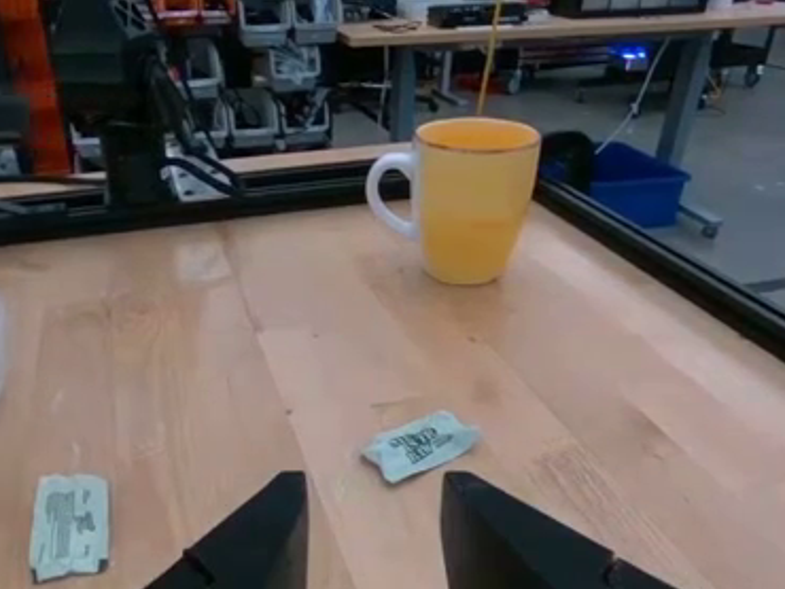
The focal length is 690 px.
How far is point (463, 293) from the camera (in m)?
0.487
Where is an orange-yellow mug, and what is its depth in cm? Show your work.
Location: (467, 168)
Edges: (437, 279), (460, 119)
Size in the image = √((460 - 437)² + (279 - 119)²) = 162 px
Actual size ≈ 11.1 cm
Depth = focal length × actual size / size in the image = 690 × 11.1 / 162 = 47.3 cm
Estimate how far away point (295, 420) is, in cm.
37.0
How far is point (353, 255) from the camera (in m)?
0.548
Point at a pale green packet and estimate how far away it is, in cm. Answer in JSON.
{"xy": [416, 448], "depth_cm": 34.1}
